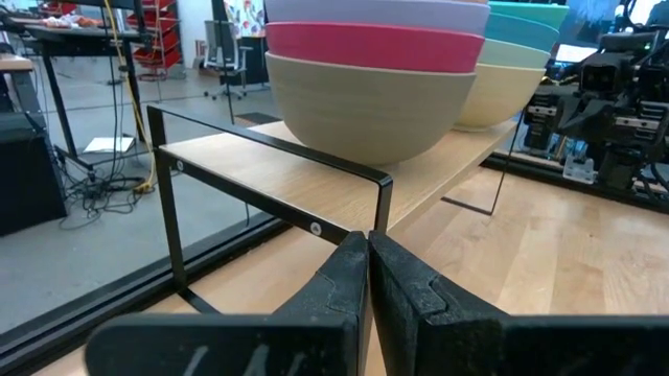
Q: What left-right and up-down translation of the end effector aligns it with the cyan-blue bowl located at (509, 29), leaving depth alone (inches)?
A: 6.1 to the right / 3.6 up
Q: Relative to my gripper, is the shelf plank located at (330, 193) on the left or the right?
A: left
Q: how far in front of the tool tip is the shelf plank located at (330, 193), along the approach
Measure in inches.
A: 4.1
